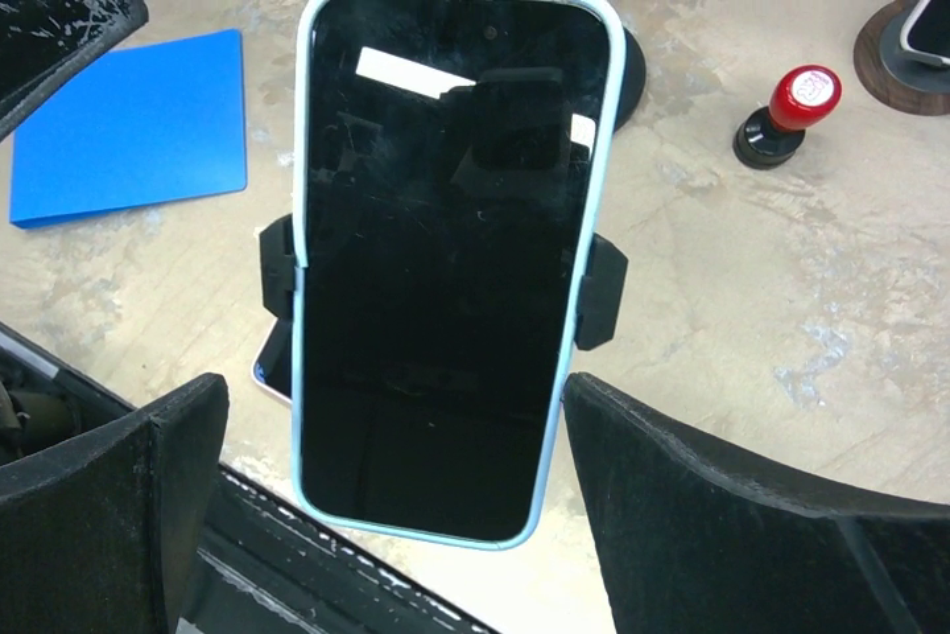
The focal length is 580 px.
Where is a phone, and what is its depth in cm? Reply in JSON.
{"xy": [458, 91], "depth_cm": 13.5}
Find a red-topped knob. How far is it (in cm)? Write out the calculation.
Location: (808, 91)
Edge pixels: (787, 75), (820, 120)
Apparent span = sqrt((820 - 787)^2 + (120 - 75)^2) = 56 px
True span ≈ 3.4 cm
Depth = focal length * true span / apparent span = 580 * 3.4 / 56 = 35.2 cm
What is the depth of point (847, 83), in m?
0.416
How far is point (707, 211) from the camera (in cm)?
42.0
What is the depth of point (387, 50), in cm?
13.4
